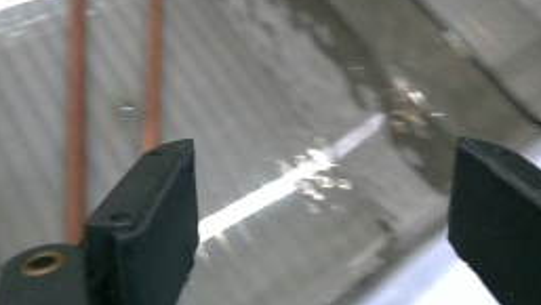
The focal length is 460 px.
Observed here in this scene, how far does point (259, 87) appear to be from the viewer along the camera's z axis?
0.240 metres

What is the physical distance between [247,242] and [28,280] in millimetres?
145

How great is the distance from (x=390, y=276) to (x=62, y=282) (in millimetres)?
172

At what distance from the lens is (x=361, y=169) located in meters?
0.228

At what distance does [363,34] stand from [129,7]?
0.130m

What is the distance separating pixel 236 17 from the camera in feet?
0.819

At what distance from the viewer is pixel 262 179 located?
218 mm

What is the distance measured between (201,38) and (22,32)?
0.298 feet

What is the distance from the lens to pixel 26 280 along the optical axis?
63 millimetres

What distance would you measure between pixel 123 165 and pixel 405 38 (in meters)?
0.139

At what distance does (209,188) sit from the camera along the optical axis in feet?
0.699

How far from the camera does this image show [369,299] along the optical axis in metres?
0.202

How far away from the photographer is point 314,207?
21.6 cm

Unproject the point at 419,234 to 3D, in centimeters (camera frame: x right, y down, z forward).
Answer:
(7.2, 3.9, 21.8)

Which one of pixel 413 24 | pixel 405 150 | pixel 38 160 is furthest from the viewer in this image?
pixel 405 150

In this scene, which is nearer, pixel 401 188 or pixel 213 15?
pixel 401 188

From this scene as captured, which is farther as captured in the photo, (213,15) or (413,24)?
(213,15)

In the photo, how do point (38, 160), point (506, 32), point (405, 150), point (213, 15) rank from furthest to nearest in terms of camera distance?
point (506, 32)
point (213, 15)
point (405, 150)
point (38, 160)

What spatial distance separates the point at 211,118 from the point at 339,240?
0.086 meters

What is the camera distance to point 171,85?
9.25 inches

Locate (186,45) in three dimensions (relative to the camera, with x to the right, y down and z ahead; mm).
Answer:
(-45, -58, 247)

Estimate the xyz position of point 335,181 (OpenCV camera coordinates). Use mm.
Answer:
(32, 14, 223)

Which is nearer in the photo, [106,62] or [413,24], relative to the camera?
[413,24]
